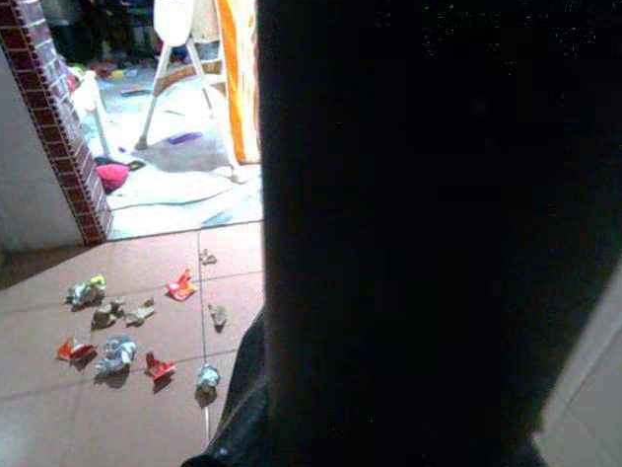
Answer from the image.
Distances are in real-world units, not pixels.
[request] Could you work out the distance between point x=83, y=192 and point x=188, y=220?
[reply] 0.33 m
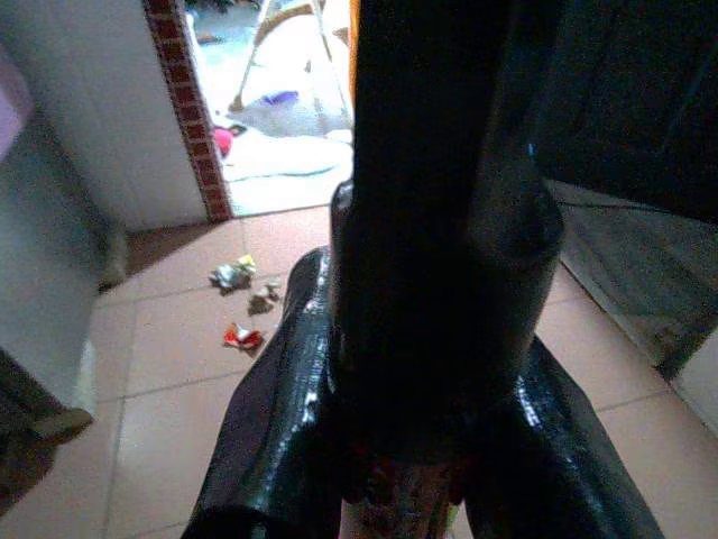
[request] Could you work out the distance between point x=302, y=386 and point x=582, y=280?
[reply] 1.21 m
